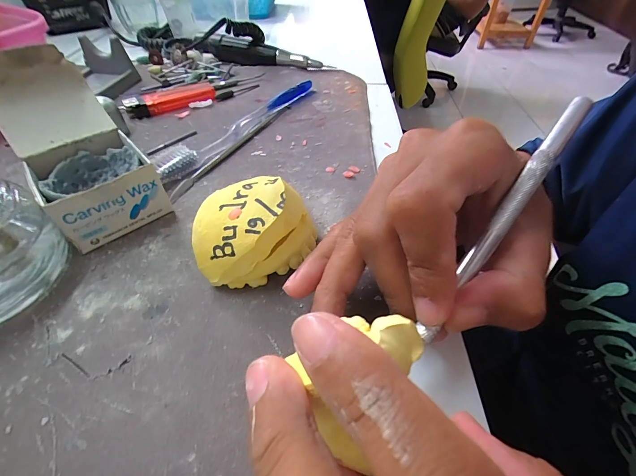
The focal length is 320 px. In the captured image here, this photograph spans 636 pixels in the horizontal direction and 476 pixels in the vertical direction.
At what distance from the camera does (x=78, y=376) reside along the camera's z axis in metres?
0.132

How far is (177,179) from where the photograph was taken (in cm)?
22.3

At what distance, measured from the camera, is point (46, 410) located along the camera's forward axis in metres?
0.123

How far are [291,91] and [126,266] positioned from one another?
21.5cm

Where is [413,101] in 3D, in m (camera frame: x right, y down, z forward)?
(0.401, -0.572, 1.344)

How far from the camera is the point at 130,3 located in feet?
1.469

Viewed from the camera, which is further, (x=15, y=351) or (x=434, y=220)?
(x=15, y=351)

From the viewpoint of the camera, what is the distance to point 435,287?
10.7 cm

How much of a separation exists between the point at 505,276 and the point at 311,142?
0.606ft

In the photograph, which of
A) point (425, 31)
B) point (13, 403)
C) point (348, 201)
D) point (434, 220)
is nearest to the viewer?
point (434, 220)

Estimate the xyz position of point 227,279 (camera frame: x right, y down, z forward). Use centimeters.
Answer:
(-4.3, 2.0, 15.2)

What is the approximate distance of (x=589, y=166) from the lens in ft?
0.861

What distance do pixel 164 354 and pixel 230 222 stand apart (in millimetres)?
64

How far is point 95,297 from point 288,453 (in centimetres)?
14.3

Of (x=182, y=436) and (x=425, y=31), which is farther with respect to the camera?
(x=425, y=31)

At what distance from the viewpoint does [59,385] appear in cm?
12.9

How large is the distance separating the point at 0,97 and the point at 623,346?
1.392ft

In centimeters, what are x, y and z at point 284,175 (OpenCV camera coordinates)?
(-2.4, -4.4, 22.7)

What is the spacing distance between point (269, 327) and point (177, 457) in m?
0.057

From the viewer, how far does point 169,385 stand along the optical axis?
0.130 metres

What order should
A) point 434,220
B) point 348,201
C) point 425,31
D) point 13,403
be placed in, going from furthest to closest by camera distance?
1. point 425,31
2. point 348,201
3. point 13,403
4. point 434,220

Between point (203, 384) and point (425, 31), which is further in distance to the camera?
point (425, 31)

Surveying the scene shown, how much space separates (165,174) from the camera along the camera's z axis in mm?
215
